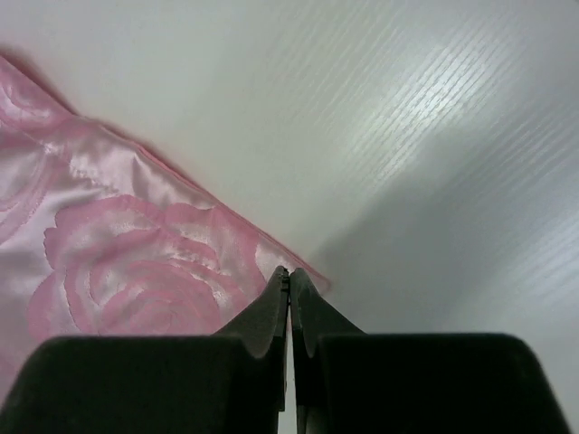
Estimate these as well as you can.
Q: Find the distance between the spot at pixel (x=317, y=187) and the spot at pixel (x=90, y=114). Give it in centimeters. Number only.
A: 16.0
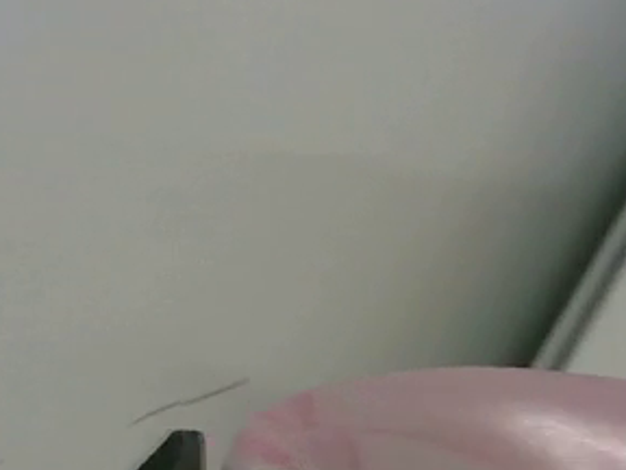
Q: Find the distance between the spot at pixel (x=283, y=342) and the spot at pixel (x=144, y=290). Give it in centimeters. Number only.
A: 9.5
